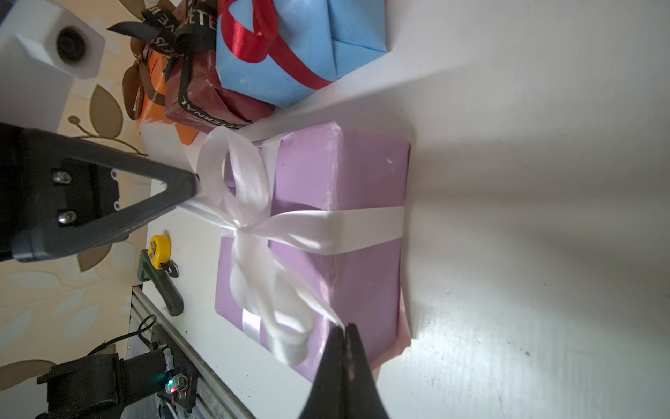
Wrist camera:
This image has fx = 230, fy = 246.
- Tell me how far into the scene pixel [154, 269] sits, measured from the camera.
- 495 millimetres
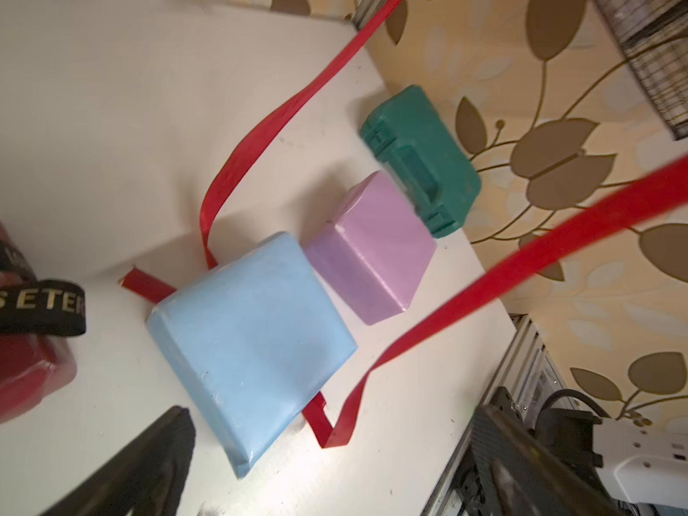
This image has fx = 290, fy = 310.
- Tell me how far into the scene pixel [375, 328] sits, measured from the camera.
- 400 millimetres
